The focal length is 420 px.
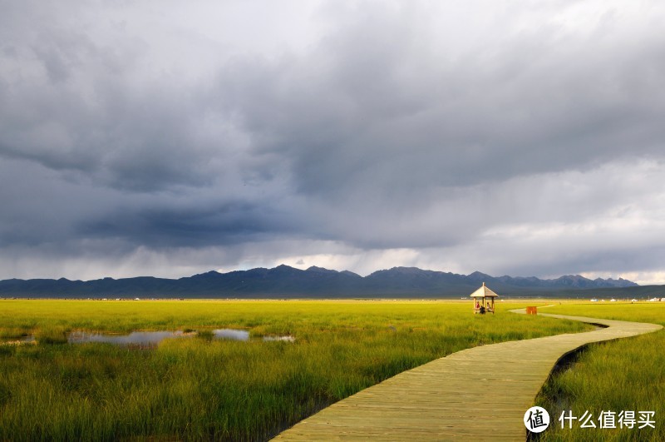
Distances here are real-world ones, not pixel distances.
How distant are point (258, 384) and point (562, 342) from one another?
12523 mm

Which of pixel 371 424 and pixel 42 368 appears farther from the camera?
pixel 42 368

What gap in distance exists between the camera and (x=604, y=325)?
93.2 ft

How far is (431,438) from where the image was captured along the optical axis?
5.41m

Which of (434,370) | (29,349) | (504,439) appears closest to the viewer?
(504,439)

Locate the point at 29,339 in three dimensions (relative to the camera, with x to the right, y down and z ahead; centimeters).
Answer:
(-1633, 636, 2262)

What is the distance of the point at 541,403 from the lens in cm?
851

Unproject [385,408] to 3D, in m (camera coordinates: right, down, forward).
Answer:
(0.85, 3.01, 6.75)

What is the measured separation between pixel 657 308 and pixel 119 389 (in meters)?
77.5

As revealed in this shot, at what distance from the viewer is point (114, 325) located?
30234 millimetres

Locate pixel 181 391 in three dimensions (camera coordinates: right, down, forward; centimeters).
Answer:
(-309, 349, 859)

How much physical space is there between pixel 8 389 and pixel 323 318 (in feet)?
97.4

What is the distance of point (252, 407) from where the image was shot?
8.22 meters

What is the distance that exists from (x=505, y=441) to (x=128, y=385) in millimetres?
8067

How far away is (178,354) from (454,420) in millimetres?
10792

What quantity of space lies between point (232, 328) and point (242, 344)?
1401cm

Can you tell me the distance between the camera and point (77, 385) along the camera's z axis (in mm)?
9906

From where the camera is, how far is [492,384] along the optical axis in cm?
855

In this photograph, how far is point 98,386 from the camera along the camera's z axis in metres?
9.48

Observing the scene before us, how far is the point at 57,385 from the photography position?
30.7ft

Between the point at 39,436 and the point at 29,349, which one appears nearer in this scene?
the point at 39,436

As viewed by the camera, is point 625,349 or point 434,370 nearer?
point 434,370

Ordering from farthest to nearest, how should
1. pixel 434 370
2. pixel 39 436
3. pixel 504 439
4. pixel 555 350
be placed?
pixel 555 350 → pixel 434 370 → pixel 39 436 → pixel 504 439
